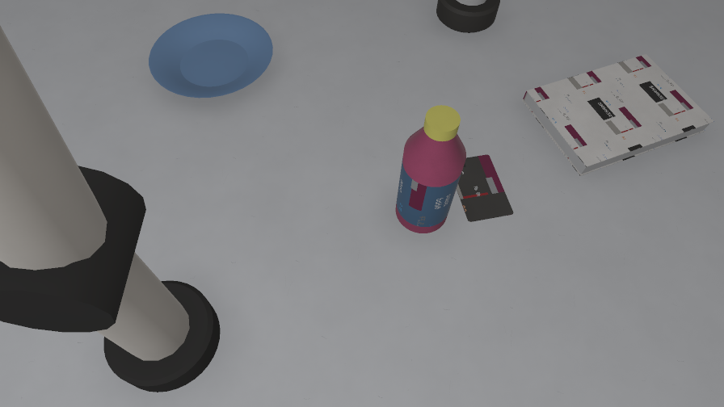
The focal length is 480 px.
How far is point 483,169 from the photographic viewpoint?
57.8 cm

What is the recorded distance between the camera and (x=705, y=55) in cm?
68.8

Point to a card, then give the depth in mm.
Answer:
[481,190], 562 mm

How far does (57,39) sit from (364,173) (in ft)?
1.606

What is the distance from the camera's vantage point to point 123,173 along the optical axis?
56.9 centimetres

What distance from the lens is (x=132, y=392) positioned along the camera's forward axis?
443 mm

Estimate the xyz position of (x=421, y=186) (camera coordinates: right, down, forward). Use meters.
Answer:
(0.056, -0.016, 0.458)

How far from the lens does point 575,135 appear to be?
0.584 metres

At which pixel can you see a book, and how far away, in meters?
(615, 113), 0.603 meters

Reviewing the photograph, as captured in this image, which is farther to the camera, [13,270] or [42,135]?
[13,270]

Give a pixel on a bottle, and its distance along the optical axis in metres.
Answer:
(431, 171), 0.437 metres

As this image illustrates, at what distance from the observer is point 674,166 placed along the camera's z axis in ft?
1.919

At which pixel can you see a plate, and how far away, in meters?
[210, 55], 0.669 meters

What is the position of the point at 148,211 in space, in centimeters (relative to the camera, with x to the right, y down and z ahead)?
(-23.9, 0.9, 54.2)

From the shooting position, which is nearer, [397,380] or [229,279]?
[397,380]

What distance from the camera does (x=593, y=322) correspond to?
0.483 m

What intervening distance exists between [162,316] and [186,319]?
0.177 ft

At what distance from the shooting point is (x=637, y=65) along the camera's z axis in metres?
0.649

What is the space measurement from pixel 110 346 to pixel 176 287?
73 millimetres

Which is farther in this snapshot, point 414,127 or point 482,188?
point 414,127

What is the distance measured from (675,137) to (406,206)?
365 millimetres
